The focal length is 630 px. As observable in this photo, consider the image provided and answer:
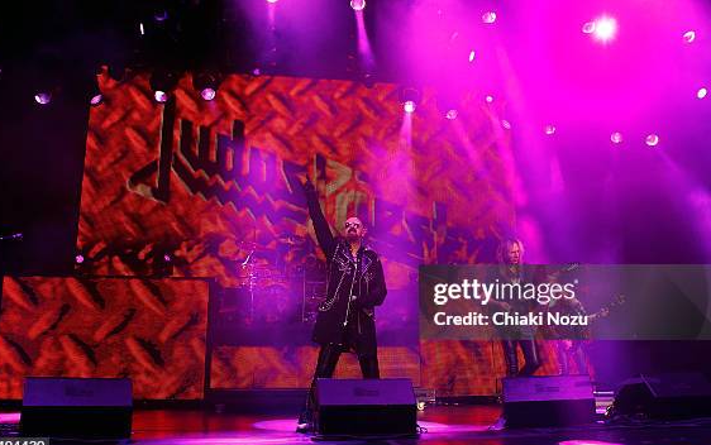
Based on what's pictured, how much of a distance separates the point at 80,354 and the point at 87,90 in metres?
3.12

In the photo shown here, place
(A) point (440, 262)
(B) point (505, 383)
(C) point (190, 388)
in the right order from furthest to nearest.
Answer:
(A) point (440, 262) → (C) point (190, 388) → (B) point (505, 383)

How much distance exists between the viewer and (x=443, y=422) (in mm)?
5324

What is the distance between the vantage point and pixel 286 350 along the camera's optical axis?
25.2ft

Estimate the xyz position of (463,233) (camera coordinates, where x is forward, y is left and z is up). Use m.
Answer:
(8.51, -1.46, -0.15)

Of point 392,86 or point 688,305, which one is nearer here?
point 688,305

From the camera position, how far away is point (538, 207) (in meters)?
8.84

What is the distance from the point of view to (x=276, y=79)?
339 inches

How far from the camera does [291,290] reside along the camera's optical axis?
25.7ft

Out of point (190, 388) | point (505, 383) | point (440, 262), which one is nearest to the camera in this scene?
point (505, 383)

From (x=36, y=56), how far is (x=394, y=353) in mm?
5389

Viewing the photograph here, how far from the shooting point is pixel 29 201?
756 cm

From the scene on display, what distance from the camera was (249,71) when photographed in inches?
323

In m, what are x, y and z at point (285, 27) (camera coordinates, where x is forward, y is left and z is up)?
(7.60, 0.85, 2.37)

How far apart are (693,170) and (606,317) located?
2.16 metres

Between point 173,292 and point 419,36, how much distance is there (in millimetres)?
4215

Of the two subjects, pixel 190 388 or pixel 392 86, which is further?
pixel 392 86

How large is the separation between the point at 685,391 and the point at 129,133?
271 inches

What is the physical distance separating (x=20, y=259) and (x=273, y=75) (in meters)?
3.93

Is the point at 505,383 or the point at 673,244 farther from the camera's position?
the point at 673,244

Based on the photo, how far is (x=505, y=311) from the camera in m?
7.58

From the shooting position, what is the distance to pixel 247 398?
22.8ft

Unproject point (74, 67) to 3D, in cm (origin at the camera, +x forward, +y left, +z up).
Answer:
(717, 323, 178)
